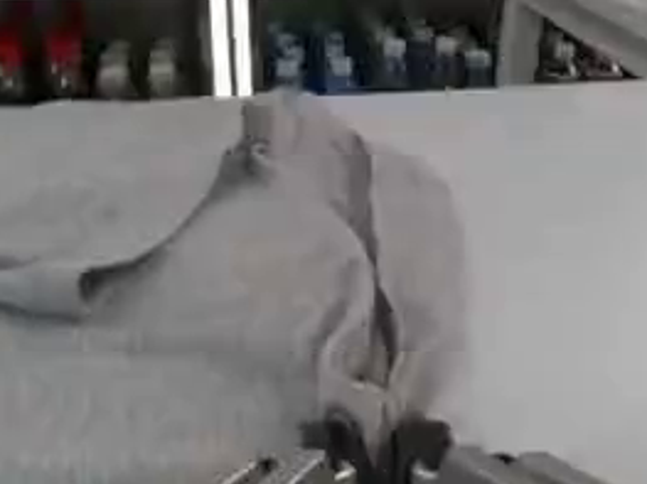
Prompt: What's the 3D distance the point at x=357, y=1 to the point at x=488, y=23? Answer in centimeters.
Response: Close to 20.3 centimeters.

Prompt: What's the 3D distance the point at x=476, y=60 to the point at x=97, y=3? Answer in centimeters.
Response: Close to 54.7 centimeters.

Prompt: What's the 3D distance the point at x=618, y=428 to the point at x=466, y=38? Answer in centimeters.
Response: Close to 109.2 centimeters.

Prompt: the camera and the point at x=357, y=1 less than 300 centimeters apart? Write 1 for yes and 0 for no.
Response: 1

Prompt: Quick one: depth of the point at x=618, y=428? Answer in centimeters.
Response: Close to 21.1 centimeters.

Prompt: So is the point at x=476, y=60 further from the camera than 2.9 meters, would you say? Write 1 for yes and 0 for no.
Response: 0

